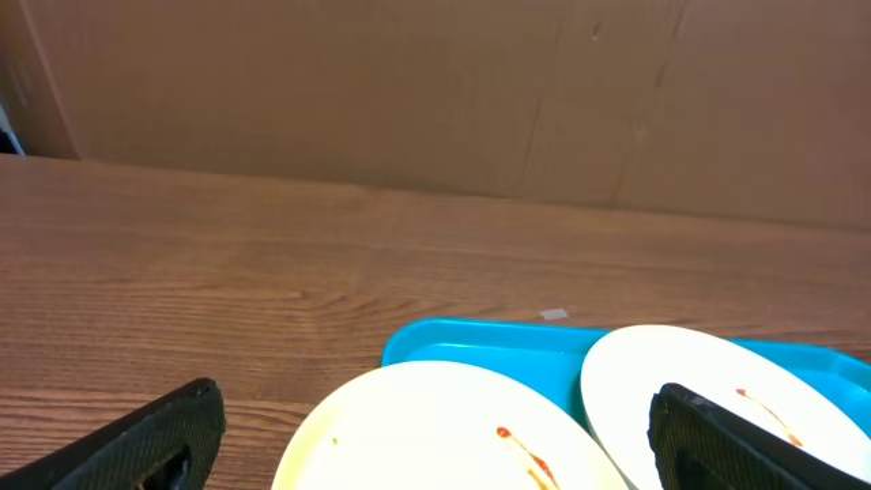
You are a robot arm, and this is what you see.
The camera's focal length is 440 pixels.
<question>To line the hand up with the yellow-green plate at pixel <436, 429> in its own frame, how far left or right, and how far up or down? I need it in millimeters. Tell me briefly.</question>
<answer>Move 1 millimeter left and 150 millimeters down.</answer>
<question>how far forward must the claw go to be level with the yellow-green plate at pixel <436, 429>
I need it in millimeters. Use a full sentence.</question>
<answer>The axial distance from the jaws to the yellow-green plate at pixel <436, 429> is 125 millimeters.</answer>
